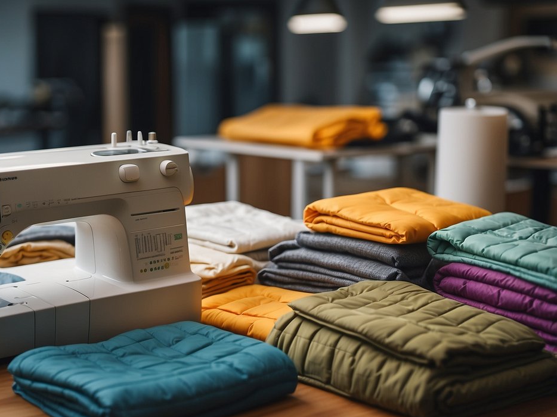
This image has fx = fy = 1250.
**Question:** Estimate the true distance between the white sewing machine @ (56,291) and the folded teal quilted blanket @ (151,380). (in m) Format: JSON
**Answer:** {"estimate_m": 0.32}

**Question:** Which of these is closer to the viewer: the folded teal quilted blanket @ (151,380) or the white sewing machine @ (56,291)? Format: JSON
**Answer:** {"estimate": "folded teal quilted blanket"}

